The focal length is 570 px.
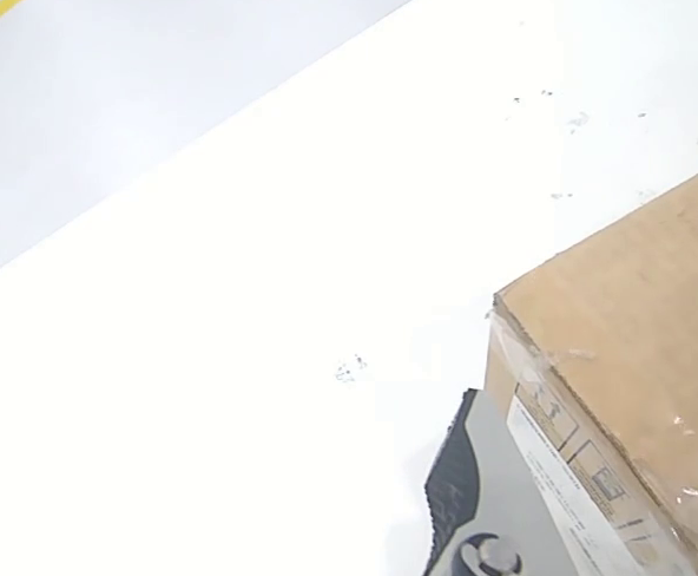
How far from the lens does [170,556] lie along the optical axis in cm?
37.8

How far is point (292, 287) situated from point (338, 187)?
92mm

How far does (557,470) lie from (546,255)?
0.601ft

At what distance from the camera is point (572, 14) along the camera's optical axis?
51.7 cm

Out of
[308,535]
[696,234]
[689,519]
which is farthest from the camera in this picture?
[308,535]

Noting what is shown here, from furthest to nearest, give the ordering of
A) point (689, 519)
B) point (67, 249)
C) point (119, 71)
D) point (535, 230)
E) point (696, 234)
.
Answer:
point (119, 71) > point (67, 249) > point (535, 230) > point (696, 234) > point (689, 519)

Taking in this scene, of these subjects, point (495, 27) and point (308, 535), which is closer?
point (308, 535)

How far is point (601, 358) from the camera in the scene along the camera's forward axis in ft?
0.759

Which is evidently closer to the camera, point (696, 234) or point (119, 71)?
point (696, 234)

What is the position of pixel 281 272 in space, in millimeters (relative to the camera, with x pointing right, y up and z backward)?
(-53, 13, -464)

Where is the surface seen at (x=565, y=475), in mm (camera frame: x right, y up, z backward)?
(97, -85, -278)

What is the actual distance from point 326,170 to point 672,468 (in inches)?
13.80

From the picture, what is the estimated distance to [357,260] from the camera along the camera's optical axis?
457 millimetres

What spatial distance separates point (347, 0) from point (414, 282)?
4.096 ft

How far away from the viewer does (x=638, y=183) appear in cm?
44.4

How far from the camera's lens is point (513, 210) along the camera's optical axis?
452mm

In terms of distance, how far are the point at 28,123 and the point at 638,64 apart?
1582 mm

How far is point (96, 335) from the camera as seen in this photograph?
0.469 meters

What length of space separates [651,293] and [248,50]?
1.421 meters

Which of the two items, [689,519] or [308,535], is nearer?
[689,519]

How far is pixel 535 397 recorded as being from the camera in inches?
10.35

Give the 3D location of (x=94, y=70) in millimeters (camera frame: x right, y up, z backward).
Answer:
(-715, 639, -1576)

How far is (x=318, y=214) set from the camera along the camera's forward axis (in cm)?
48.0
